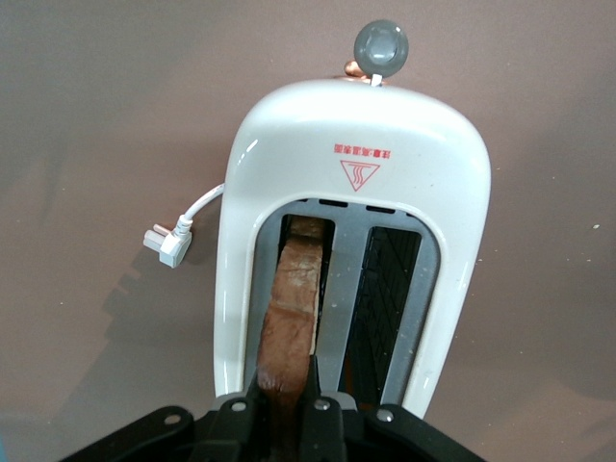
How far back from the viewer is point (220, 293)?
0.19 m

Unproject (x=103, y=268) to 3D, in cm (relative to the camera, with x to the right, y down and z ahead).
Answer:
(-20.8, 3.3, 37.1)

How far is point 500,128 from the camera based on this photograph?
31.0 cm

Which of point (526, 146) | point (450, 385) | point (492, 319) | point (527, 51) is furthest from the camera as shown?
point (450, 385)

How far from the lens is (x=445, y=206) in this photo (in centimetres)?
16.7

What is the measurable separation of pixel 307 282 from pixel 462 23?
0.25 meters

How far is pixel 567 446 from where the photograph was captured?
42.5cm

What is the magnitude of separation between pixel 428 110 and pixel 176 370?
380 millimetres

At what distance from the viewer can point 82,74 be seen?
1.015 feet

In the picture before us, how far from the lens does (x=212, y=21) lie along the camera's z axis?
29.1 centimetres

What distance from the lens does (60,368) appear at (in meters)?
0.42

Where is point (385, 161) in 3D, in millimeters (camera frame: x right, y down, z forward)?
(32, -32, 161)

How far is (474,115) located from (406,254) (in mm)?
183

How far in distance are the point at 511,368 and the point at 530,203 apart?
0.18 meters

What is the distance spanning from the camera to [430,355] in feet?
0.64

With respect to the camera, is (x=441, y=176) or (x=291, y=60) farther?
(x=291, y=60)

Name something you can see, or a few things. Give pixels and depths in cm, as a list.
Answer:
- white toaster (356, 126): 15.7 cm

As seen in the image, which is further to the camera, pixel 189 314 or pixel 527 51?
pixel 189 314
